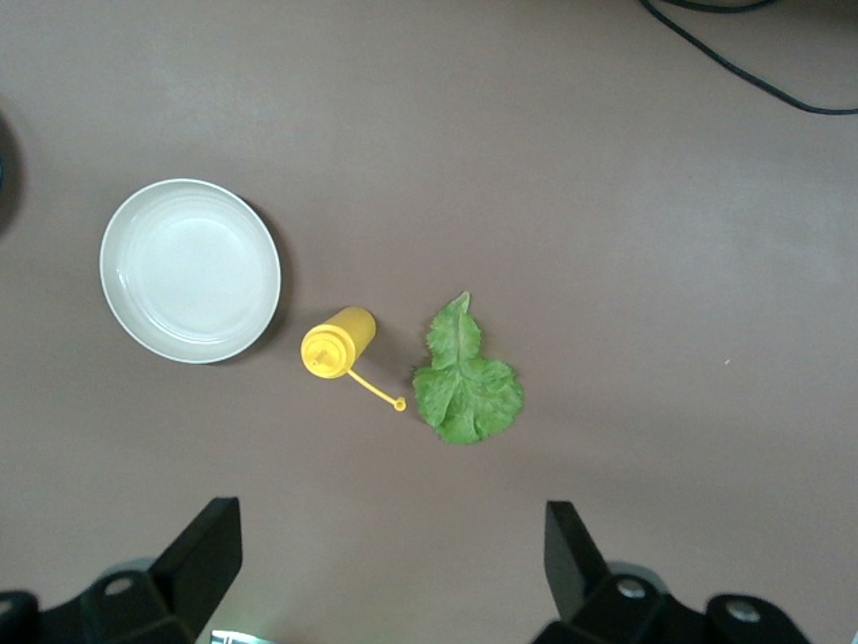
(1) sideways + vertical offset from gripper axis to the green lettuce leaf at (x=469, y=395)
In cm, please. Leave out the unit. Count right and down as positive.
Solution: (5.6, 6.7)
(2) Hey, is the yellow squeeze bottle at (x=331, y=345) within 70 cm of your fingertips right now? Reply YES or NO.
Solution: YES
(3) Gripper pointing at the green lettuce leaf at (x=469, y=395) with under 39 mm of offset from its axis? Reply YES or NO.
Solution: NO
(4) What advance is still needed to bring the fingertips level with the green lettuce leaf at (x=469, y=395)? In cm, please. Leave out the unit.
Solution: 41.0
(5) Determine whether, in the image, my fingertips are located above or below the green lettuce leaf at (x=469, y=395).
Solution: below
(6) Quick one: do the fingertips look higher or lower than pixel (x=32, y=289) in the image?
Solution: lower
